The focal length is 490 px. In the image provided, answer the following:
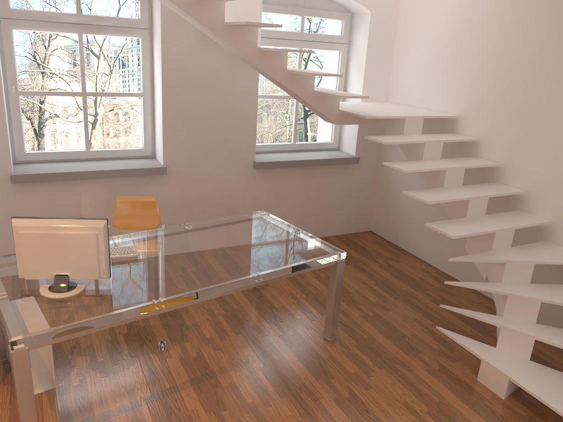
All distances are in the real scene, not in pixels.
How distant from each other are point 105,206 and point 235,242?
5.50 ft

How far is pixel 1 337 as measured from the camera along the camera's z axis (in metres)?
3.30

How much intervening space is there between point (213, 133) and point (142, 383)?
8.45 feet

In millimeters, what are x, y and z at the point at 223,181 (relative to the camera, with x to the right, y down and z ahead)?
(-611, -316, 5138)

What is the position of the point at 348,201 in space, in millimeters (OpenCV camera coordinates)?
(820, -118, 5982)

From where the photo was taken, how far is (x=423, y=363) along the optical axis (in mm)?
3632

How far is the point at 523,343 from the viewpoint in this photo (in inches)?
135

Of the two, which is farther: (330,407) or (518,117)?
(518,117)

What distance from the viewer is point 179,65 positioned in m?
4.56

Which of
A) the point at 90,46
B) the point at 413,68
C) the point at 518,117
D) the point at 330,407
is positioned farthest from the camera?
the point at 90,46

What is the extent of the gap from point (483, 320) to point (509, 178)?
4.88ft

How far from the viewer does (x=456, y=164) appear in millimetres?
4304

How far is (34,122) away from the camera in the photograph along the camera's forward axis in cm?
604

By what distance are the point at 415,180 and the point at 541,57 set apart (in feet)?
6.04

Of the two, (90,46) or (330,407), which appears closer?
(330,407)

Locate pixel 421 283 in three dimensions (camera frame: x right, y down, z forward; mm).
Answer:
(1418, 730, 4920)

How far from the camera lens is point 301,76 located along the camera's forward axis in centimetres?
443

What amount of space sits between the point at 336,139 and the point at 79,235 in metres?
3.87

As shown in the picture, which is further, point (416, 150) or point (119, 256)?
point (416, 150)

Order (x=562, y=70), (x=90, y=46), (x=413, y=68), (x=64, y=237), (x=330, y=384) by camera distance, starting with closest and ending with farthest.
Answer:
(x=64, y=237) < (x=330, y=384) < (x=562, y=70) < (x=413, y=68) < (x=90, y=46)

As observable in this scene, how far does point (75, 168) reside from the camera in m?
4.47

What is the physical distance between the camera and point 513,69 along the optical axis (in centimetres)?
425

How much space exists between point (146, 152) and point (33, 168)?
1075 mm
